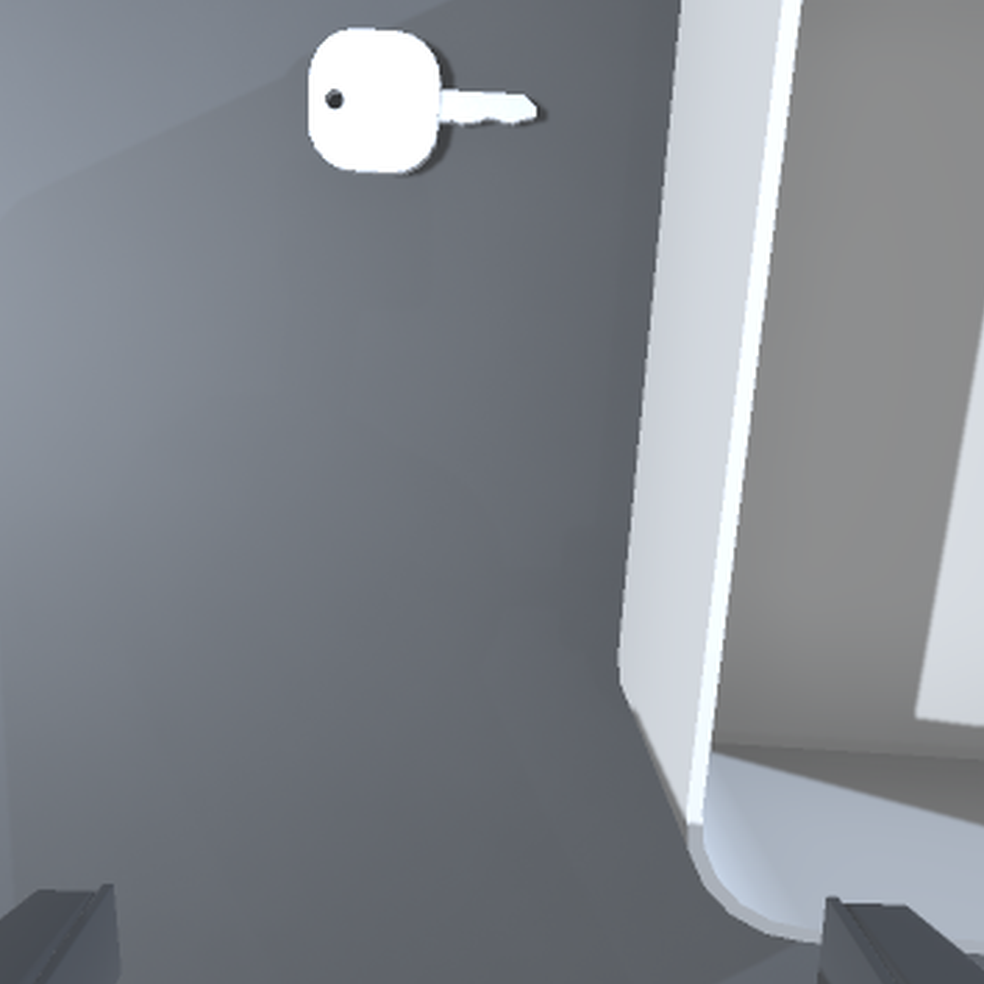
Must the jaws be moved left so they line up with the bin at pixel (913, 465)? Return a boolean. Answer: False
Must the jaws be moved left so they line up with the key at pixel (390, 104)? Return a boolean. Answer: True
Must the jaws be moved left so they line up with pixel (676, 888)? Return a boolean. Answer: False
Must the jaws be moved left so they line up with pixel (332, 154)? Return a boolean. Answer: True
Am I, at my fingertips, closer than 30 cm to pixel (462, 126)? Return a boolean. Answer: True
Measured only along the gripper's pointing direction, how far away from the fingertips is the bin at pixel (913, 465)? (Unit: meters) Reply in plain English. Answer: Counting only the direction the gripper points, the bin at pixel (913, 465) is ahead of the jaw tips by 0.100 m.
